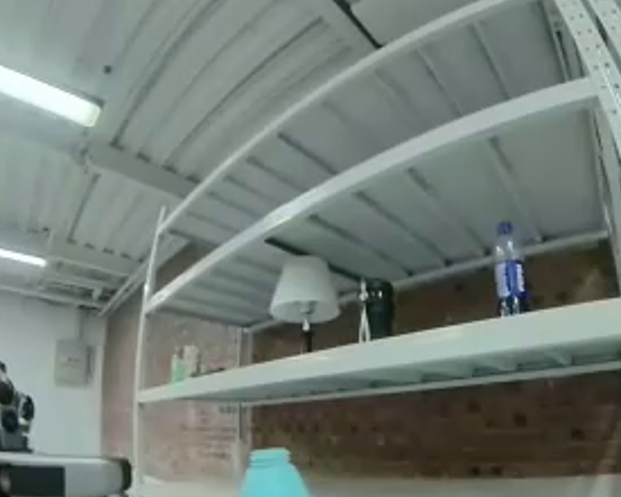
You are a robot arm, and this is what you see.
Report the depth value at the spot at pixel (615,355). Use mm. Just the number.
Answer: 622
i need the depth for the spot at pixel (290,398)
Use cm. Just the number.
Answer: 165.2
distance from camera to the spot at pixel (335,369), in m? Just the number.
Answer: 0.637
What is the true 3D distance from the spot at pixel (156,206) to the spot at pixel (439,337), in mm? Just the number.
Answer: 3471
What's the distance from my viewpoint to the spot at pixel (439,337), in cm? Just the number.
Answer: 49.1
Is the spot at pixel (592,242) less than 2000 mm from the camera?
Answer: yes
